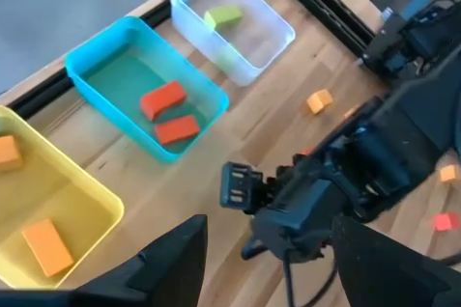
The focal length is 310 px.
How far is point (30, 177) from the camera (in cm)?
38.1
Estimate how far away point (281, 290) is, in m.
0.46
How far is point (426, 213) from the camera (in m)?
0.62
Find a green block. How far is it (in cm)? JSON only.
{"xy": [221, 15], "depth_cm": 53.7}
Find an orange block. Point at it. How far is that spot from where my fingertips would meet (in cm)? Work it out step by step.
Where the fingertips would meet: at (275, 231), depth: about 11.0 cm
Orange block: at (42, 236), depth: about 35.3 cm
Forward = object depth - fingertip depth = 35.3 - 11.0 = 24.3 cm
Right of the fingertips: about -24.3 cm
Down from the fingertips: about 4.8 cm
Straight-line distance = sqrt(forward^2 + right^2 + down^2) = sqrt(24.3^2 + (-24.3)^2 + 4.8^2) = 34.7 cm
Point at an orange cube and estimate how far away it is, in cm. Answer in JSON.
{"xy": [0, 150], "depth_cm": 35.1}
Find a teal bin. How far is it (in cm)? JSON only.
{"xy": [125, 63], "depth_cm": 47.0}
